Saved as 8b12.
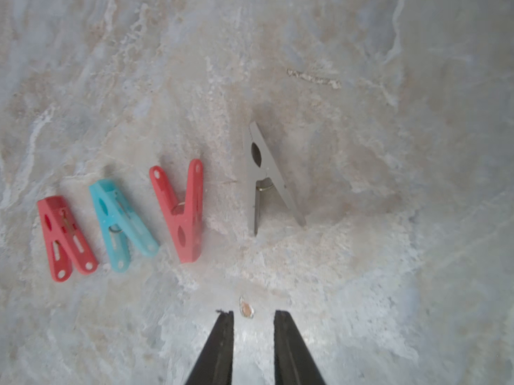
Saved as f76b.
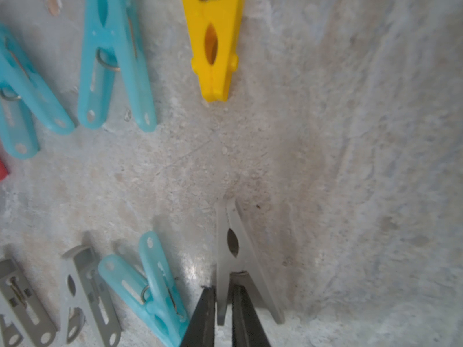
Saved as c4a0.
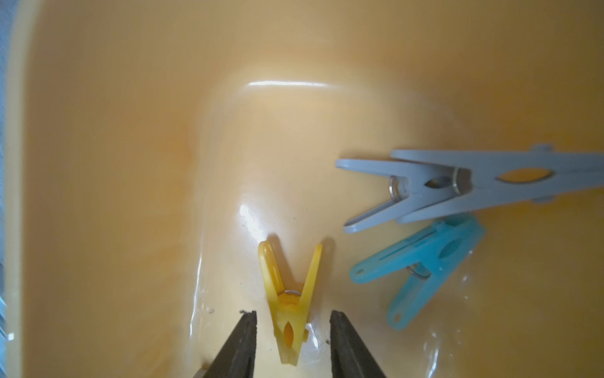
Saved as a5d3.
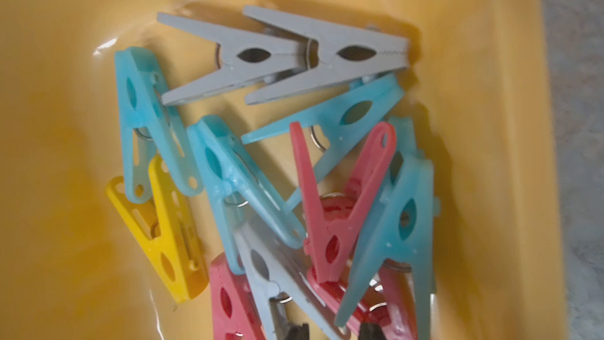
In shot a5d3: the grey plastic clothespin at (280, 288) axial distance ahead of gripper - 0.9 inches
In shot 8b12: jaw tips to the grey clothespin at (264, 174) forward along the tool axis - 1.9 inches
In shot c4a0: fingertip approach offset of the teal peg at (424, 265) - 0.3 inches
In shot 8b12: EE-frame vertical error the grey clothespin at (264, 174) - up by 1.5 inches
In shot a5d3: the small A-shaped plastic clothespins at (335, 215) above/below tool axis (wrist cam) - up by 0.9 inches
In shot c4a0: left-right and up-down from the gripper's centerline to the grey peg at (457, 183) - right by 2.5 inches, up by 2.2 inches
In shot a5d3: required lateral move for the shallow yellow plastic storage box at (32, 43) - left
